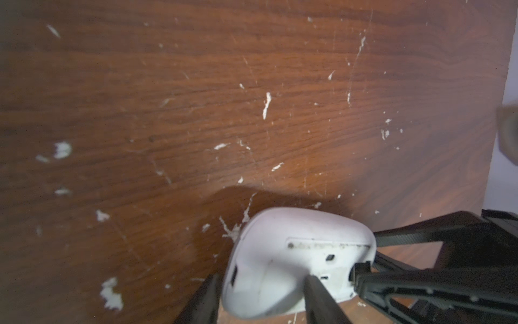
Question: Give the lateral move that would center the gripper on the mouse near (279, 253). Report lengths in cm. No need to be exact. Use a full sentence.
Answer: With respect to the gripper tips, the lateral displacement of the mouse is 1 cm to the right.

